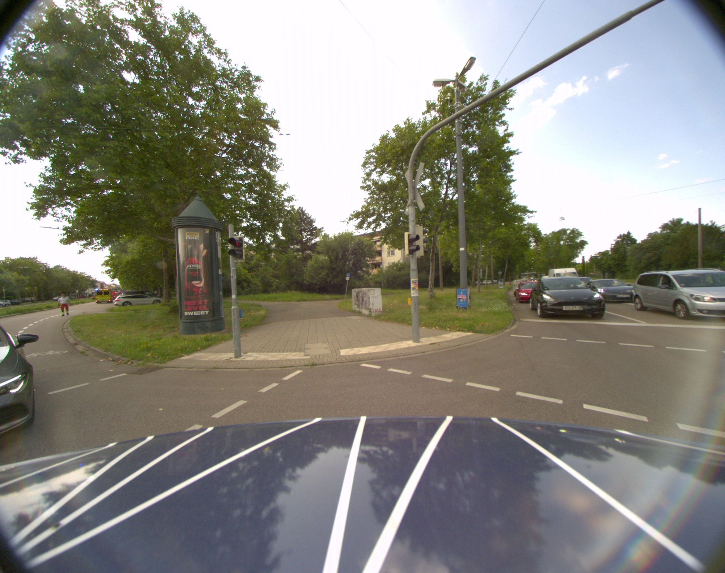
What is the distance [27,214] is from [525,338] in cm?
2255

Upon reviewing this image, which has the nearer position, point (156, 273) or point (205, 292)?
point (205, 292)

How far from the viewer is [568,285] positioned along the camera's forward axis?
36.3 feet

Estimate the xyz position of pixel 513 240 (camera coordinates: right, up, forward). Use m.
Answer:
(21.75, 7.11, 37.08)

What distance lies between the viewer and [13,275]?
6048 centimetres

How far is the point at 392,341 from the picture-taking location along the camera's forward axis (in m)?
7.79

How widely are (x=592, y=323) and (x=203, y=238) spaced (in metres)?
14.6

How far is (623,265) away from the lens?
67686 millimetres

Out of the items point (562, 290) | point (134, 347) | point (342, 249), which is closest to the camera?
point (134, 347)

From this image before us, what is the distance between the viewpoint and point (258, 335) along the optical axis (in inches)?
391

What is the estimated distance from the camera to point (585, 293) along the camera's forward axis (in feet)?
31.4

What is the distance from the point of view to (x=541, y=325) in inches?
364

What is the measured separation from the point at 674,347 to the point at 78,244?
2652 cm

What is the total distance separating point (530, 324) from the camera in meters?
9.44

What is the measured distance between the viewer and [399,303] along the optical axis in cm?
1921

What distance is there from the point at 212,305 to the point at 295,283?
29.2 metres

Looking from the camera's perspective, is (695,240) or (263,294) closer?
(263,294)

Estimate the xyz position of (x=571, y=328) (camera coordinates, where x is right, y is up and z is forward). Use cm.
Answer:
(696, -131, 855)

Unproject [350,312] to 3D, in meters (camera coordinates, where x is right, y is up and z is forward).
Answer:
(-0.82, -1.43, 15.67)

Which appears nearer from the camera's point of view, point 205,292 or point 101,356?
point 101,356

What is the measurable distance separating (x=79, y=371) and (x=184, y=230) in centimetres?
523

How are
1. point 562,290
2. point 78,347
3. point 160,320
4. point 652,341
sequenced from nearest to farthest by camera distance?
point 652,341 < point 78,347 < point 562,290 < point 160,320

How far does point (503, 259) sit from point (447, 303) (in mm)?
48758
